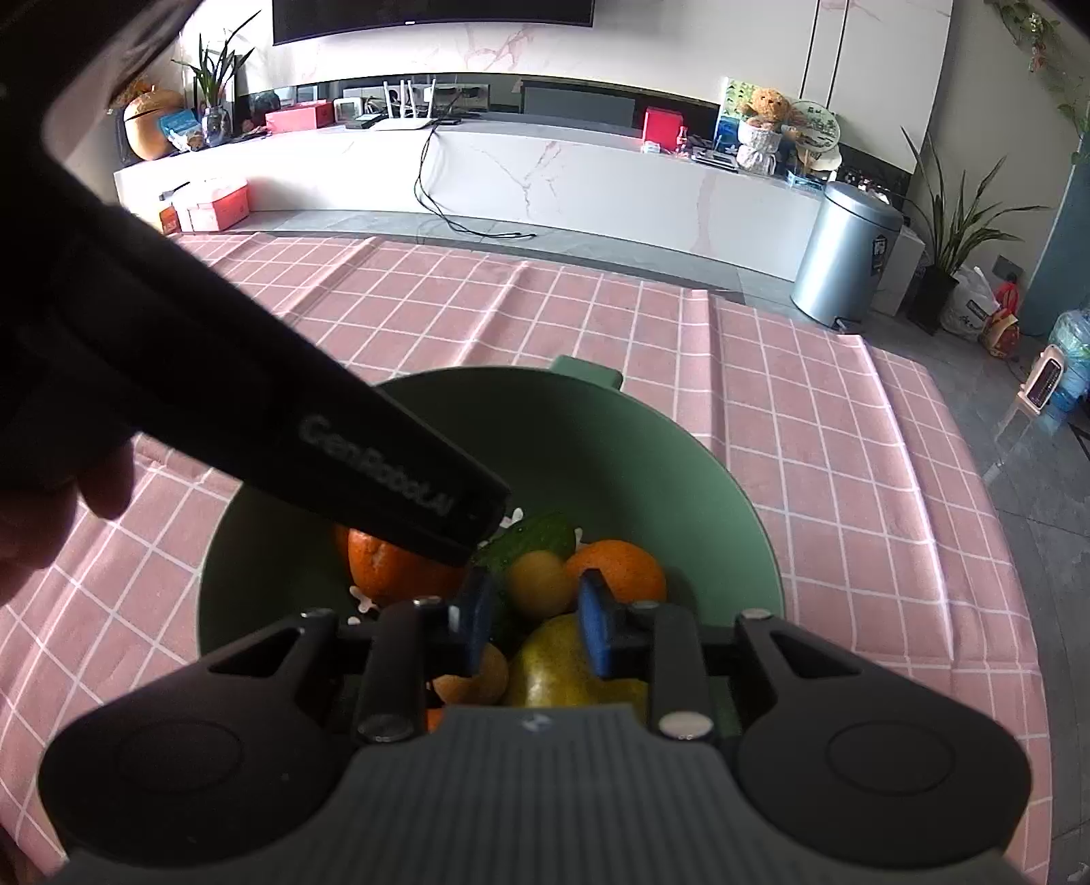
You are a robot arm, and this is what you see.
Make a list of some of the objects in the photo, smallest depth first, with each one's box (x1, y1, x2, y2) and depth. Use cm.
- small round brown fruit: [432, 643, 508, 705], 14.7 cm
- small round brown fruit: [505, 550, 578, 622], 18.3 cm
- orange fruit: [565, 540, 666, 603], 19.0 cm
- green bowl: [198, 357, 783, 654], 22.9 cm
- metal trash can: [792, 182, 903, 329], 106.2 cm
- teddy bear: [738, 88, 794, 140], 119.4 cm
- red box: [642, 108, 684, 152], 133.2 cm
- red box: [172, 179, 249, 232], 144.2 cm
- red box: [265, 100, 334, 134], 145.9 cm

